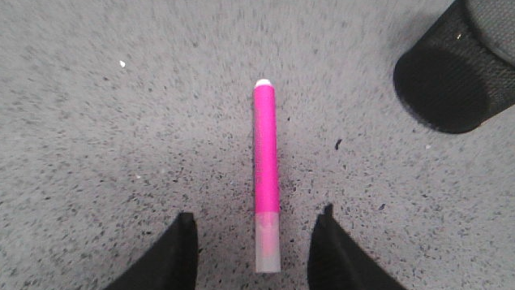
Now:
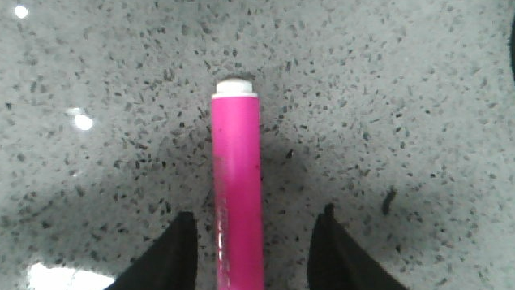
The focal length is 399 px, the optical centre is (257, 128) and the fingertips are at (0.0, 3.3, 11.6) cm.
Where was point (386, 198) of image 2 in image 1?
[336, 143]
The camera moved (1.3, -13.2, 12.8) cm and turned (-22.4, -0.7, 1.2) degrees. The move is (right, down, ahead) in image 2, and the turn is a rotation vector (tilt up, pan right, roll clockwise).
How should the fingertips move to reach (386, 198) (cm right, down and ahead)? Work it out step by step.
In image 1: (336, 143)
Lens distortion: small
Corrected for the turn = (336, 143) rotated by (22.4, 0.7, -1.2) degrees = (345, -21)
Parallax in y = -21 − 198 = -219 px
Pixels from centre = -21 − 128 = -149 px
Depth = (focal length × move down − pixels from centre × move ahead) ÷ parallax = (399 × (-13.2) − (-149) × 12.8) ÷ (-219) = (-5266.8 − (-1907.2)) ÷ (-219) = -3359.6 ÷ (-219) = 15.3 cm
Right of the camera = (x − centre x) × depth ÷ focal length = (386 − 257) × 15.3 ÷ 399 = 4.9 cm
Down from the camera = (y − centre y) × depth ÷ focal length = (198 − 128) × 15.3 ÷ 399 = 2.7 cm
From the fingertips = (right, down, depth) − fingertips = (4.9, 2.7, 15.3) − (0.0, 3.3, 11.6) = (4.9, -0.6, 3.7) cm
Would the fingertips close on that exact spot? no
